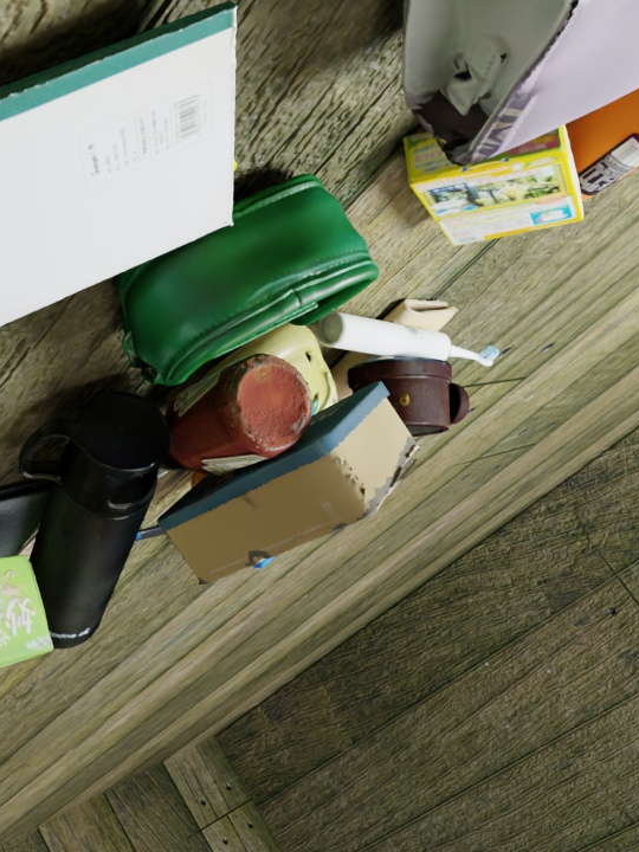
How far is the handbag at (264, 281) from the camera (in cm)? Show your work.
Opposite edges: (123, 346), (356, 230)
True size parallel to the image plane ≈ 14.2 cm
Size in pixels = √((356 − 123)² + (346 − 230)²) = 260 px
Focal length ≈ 1090 px
Depth = focal length × true size ÷ size in pixels = 1090 × 14.2 ÷ 260 = 59.5 cm
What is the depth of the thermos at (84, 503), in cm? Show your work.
Opposite edges: (139, 396), (56, 648)
True size parallel to the image plane ≈ 18.2 cm
Size in pixels = √((139 − 56)² + (648 − 396)²) = 265 px
Depth = focal length × true size ÷ size in pixels = 1090 × 18.2 ÷ 265 = 74.9 cm
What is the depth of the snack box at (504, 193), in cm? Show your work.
Opposite edges: (408, 185), (578, 185)
True size parallel to the image plane ≈ 10.3 cm
Size in pixels = 578 − 408 = 170 px
Depth = focal length × true size ÷ size in pixels = 1090 × 10.3 ÷ 170 = 66.0 cm
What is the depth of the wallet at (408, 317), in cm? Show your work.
Opposite edges: (336, 392), (456, 307)
True size parallel to the image plane ≈ 12.4 cm
Size in pixels = √((456 − 336)² + (392 − 307)²) = 147 px
Depth = focal length × true size ÷ size in pixels = 1090 × 12.4 ÷ 147 = 91.9 cm
